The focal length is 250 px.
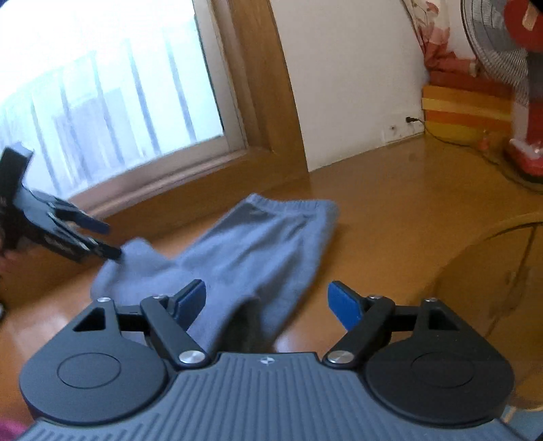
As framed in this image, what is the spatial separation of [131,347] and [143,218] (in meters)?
0.560

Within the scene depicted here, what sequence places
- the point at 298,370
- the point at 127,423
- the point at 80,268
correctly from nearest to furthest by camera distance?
the point at 127,423 → the point at 298,370 → the point at 80,268

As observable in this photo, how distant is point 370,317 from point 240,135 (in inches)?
27.50

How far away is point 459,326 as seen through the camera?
0.061 meters

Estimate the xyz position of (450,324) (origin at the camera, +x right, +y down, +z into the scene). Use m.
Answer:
(0.062, 0.033, 0.065)

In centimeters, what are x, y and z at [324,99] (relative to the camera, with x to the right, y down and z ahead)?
(16.6, -36.5, 64.4)

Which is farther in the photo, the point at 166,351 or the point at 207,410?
the point at 166,351

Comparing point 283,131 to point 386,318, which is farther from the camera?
point 283,131

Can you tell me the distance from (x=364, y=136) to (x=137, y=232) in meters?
0.728

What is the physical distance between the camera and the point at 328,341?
0.270 m

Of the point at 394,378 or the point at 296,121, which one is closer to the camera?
the point at 394,378

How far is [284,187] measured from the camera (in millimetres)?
681

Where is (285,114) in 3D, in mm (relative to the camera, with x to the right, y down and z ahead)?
(49, -295, 611)

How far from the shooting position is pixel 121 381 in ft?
0.141

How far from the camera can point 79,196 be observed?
0.554 metres

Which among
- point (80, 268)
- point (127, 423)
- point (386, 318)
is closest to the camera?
point (127, 423)

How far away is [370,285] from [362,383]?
1.032ft

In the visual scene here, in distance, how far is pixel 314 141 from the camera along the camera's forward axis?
68.1cm

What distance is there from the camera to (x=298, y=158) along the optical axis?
2.202 feet

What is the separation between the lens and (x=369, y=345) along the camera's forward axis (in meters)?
0.063

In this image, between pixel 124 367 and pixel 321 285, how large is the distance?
33.0 centimetres

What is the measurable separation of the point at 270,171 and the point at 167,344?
0.616 metres

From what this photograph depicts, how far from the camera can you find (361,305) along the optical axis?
0.091 meters
